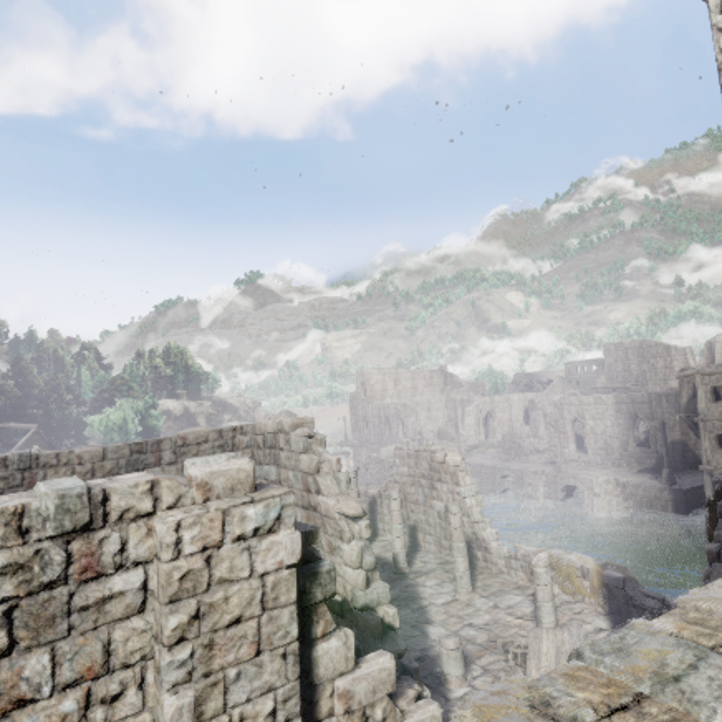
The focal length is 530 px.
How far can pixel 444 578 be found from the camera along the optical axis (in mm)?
21080

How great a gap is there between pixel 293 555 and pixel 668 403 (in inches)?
1825

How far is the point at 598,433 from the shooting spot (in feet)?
164

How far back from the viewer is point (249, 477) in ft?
18.3

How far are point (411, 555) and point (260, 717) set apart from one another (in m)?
19.8

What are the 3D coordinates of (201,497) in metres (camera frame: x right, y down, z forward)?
(-1.54, 1.32, 5.31)

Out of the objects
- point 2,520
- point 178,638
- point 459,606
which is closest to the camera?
point 2,520

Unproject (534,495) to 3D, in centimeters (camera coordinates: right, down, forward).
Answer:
(1566, 1202, 4745)

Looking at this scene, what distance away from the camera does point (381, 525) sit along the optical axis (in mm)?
27654

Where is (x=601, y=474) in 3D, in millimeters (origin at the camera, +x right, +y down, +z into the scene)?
(20901, 9703, 45229)

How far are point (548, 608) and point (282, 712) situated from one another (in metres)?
12.9

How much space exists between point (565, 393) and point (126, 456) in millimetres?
60205

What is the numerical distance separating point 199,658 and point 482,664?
40.0 ft

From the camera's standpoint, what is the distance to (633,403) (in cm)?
4642

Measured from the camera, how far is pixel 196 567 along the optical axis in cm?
498

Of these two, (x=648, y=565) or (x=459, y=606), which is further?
(x=648, y=565)

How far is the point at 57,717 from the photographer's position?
4.62 m

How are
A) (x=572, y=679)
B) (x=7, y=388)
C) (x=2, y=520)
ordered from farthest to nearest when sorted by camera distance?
(x=7, y=388), (x=2, y=520), (x=572, y=679)

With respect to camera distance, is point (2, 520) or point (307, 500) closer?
point (2, 520)

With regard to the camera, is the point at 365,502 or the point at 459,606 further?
the point at 365,502

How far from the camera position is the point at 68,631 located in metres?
4.69

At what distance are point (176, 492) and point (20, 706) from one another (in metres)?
1.91

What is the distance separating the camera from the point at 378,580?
1151 cm
